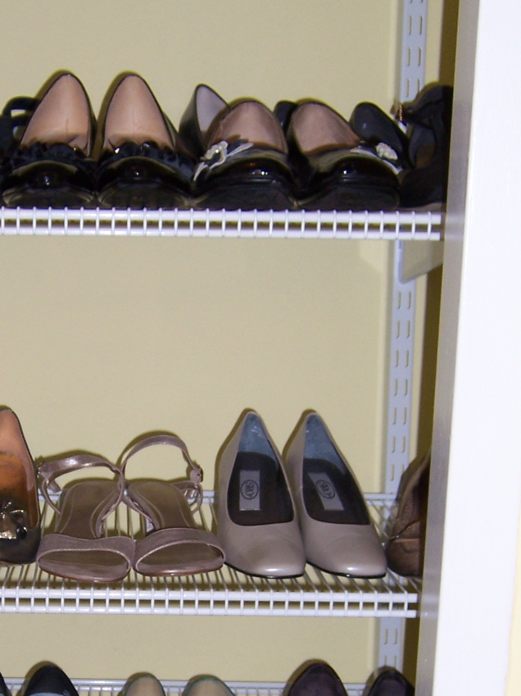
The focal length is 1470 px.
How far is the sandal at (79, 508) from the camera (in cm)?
138.1
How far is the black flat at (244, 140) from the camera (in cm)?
130.1
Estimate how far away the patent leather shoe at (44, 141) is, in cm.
131.0
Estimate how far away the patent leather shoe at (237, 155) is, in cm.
130.1
